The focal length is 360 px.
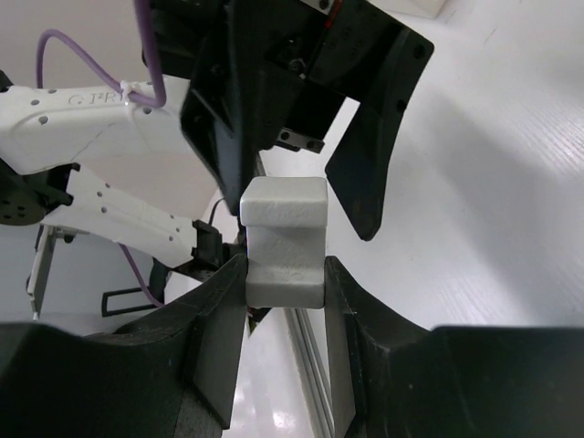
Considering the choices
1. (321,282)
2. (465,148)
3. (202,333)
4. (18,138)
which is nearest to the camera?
(202,333)

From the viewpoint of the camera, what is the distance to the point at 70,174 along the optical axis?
38.9cm

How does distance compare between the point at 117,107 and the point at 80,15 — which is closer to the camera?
the point at 117,107

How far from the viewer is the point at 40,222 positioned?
374 millimetres

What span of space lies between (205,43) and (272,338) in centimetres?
46.6

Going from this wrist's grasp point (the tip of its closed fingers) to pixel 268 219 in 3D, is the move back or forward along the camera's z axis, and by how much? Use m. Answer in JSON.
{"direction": "back", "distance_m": 0.025}

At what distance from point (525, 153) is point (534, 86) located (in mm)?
58

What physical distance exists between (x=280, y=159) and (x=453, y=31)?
13.84 inches

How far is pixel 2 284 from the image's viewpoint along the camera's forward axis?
72.07 inches

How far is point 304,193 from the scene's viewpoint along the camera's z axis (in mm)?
125

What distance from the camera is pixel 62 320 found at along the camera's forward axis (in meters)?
1.957

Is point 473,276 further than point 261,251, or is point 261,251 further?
point 473,276

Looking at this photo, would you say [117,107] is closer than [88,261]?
Yes

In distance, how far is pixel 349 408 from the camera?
0.067 metres

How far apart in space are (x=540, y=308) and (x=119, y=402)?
0.975 ft

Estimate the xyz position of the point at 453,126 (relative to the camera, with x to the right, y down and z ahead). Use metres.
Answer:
(0.153, -0.090, 0.356)

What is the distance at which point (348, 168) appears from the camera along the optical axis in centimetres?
21.8

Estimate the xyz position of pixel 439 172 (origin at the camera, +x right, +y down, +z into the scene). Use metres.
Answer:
(0.140, -0.045, 0.359)

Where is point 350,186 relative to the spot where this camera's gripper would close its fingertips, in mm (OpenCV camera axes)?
(36, -37, 63)

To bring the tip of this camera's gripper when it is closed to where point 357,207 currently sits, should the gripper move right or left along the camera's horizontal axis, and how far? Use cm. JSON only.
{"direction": "right", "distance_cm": 3.8}

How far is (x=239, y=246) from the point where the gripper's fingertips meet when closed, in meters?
0.485

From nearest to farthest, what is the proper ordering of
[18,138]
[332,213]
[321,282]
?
1. [321,282]
2. [18,138]
3. [332,213]

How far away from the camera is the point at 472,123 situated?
1.110 feet

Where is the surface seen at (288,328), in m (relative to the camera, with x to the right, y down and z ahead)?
(-0.017, 0.163, 0.519)

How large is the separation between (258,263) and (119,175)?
76.0cm

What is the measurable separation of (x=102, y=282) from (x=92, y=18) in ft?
6.087

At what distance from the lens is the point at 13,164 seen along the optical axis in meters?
0.308
